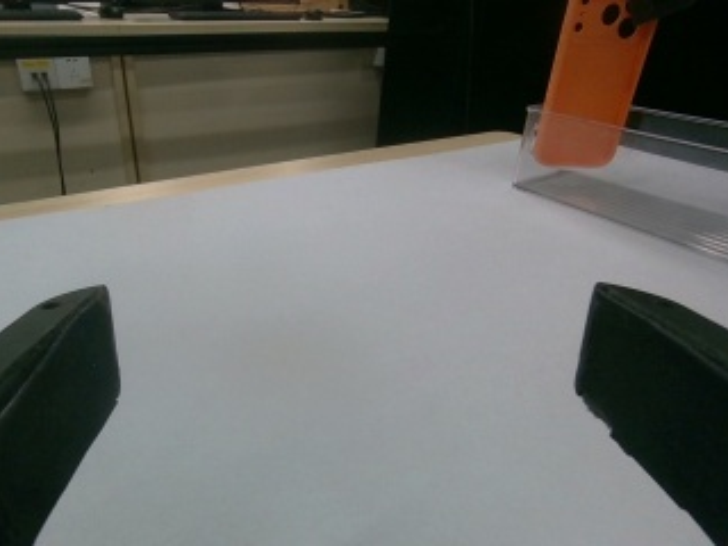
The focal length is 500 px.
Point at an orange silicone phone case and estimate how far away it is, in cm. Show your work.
Position in the image: (601, 46)
Endpoints: (550, 73), (634, 94)
Size in pixels = √((634 - 550)² + (94 - 73)²) = 87 px
Actual size ≈ 7.3 cm
Distance = focal length · actual size / size in pixels = 500 · 7.3 / 87 = 42.0 cm
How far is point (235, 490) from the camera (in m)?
0.18
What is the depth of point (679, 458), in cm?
7.1
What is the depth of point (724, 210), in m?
0.35
